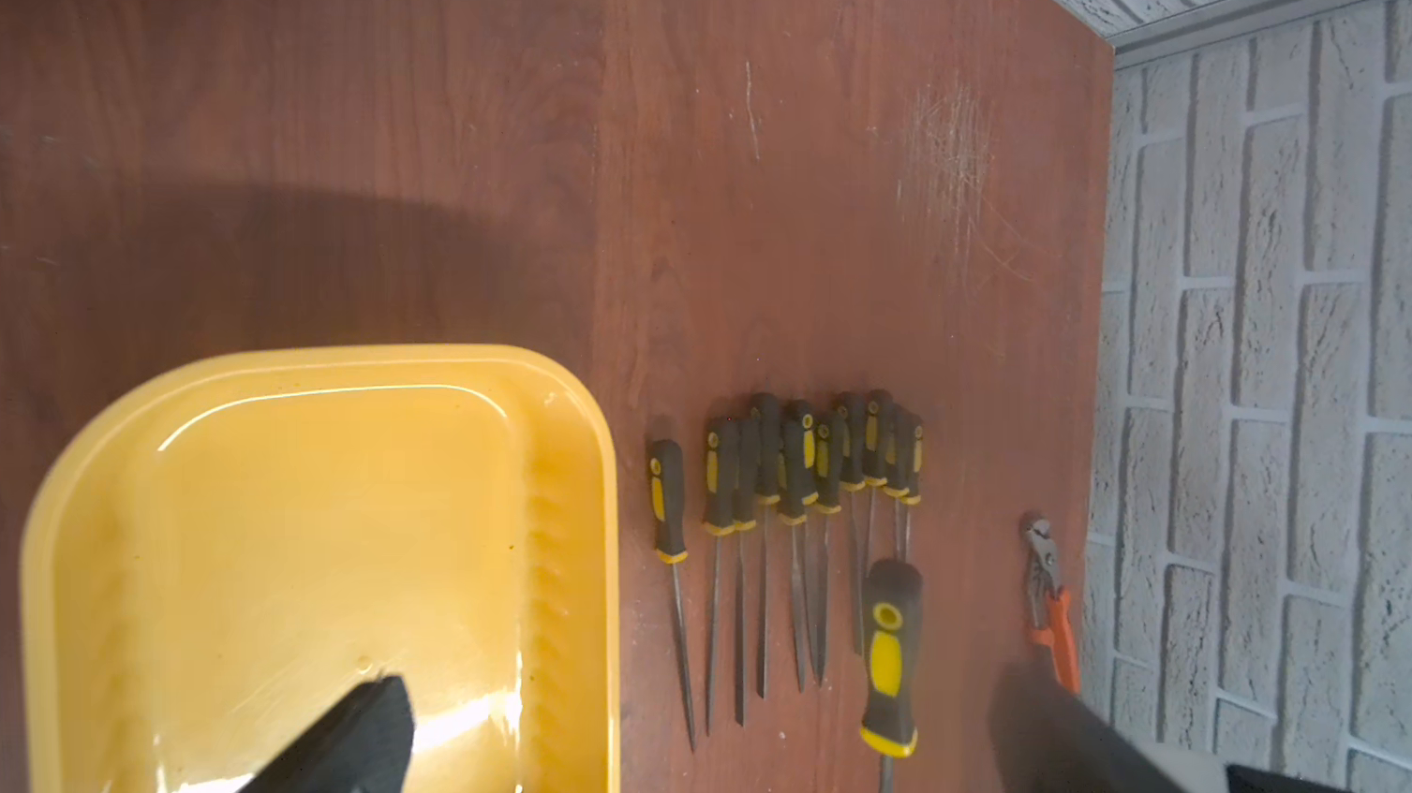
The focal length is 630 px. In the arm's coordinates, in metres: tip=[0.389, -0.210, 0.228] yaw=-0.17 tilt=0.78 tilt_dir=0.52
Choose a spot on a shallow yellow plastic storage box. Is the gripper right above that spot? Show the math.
Shallow yellow plastic storage box: at (304, 520)
Going straight down, the gripper lands at: (404, 464)
Error right in the picture ≈ -0.036 m
Error up in the picture ≈ -0.015 m
Picture right, in the arm's axes = (cos(yaw), sin(yaw)) = (cos(-0.17), sin(-0.17)) = (0.986, -0.169)
Picture up, in the arm's axes = (-sin(yaw), cos(yaw)) = (0.169, 0.986)
Move = error right * picture right + error up * picture up = -0.036 * (0.986, -0.169) + (-0.015) * (0.169, 0.986) = (-0.038, -0.009) m
New position = tip + move = (0.389, -0.210) + (-0.038, -0.009) = (0.351, -0.219) m
Distance to move = sqrt((-0.038)^2 + (-0.009)^2) = 0.039 m
Lined up (within 0.02 m)? 0.039 >= 0.02, so no
